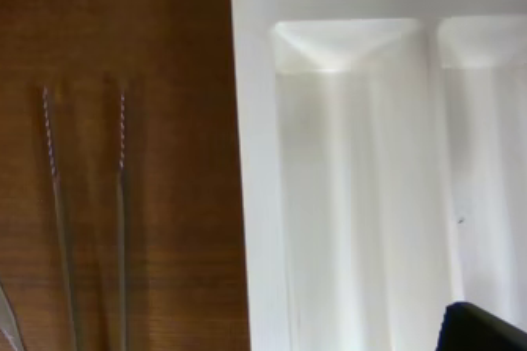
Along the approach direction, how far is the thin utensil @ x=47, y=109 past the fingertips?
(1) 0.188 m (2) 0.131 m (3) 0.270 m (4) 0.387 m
1
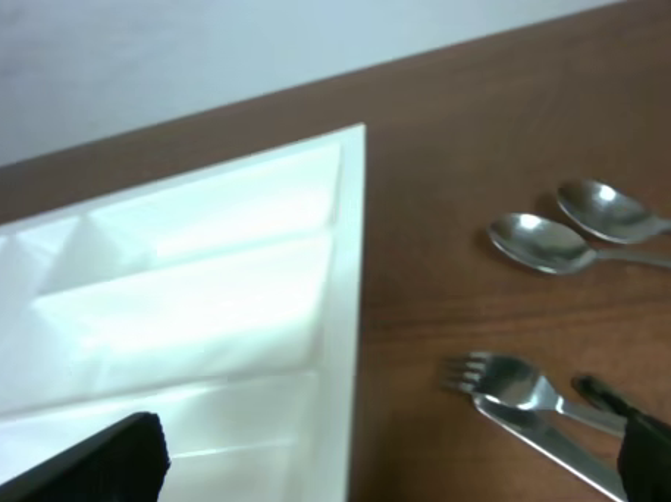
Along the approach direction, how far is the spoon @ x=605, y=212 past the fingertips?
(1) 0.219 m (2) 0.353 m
1
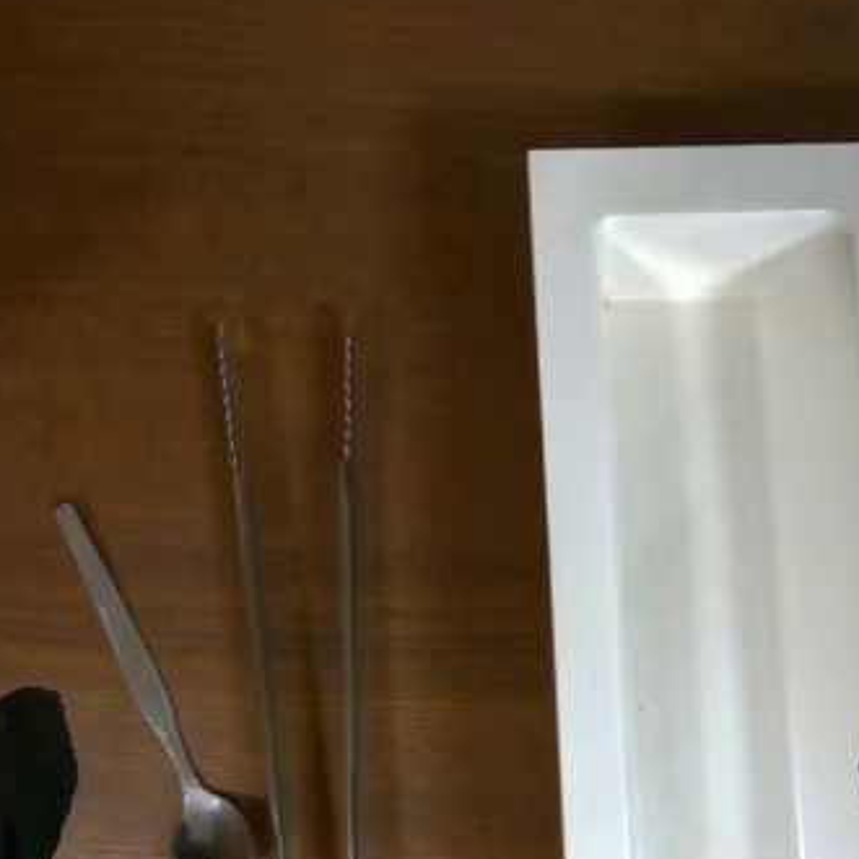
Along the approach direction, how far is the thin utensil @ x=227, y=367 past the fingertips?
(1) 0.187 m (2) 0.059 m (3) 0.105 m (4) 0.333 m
1
